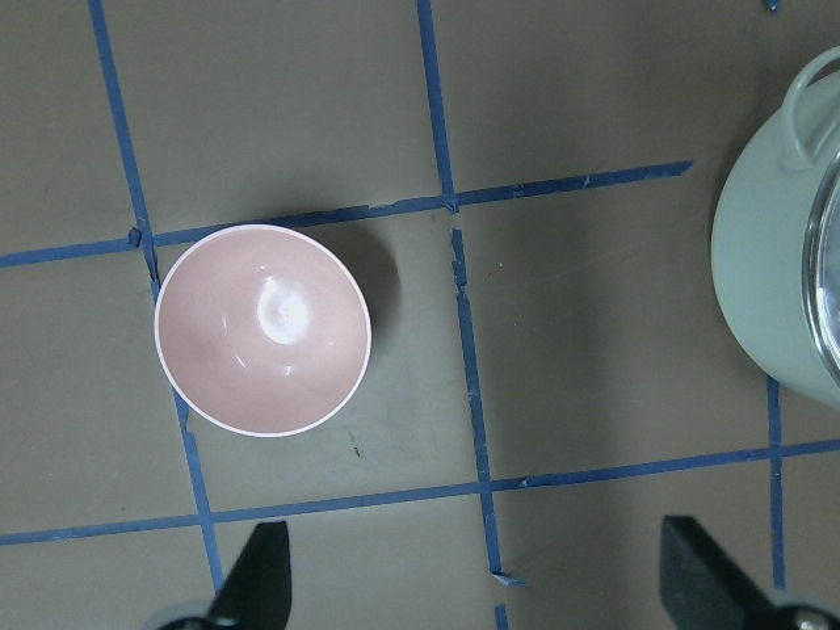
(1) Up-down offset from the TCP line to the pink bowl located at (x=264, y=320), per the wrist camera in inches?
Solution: Looks like 0.8 inches up.
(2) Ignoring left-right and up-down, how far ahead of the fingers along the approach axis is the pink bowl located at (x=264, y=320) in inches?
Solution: Something like 12.6 inches.
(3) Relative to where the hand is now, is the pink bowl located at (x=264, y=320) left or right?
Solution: Easy: left.
